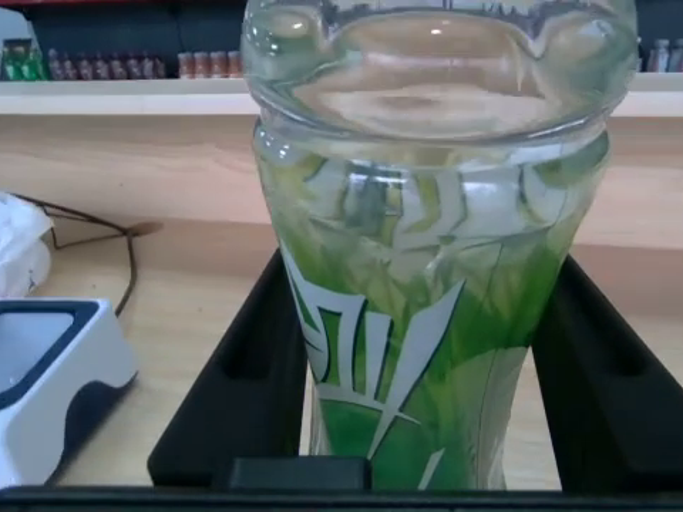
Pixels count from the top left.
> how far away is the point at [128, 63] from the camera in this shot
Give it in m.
1.98 m.
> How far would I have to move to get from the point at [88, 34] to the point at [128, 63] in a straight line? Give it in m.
0.18 m.
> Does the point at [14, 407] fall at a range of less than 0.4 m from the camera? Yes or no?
Yes.
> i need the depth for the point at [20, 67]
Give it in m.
1.93 m.
